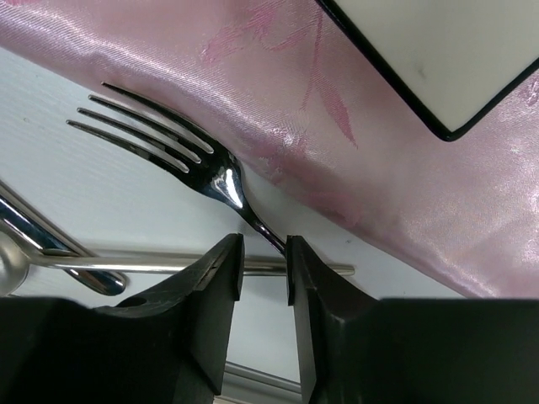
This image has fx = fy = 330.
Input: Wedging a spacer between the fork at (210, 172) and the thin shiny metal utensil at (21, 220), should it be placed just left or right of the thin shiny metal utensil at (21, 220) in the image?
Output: right
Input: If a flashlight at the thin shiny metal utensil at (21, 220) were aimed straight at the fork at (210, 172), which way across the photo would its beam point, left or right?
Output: right
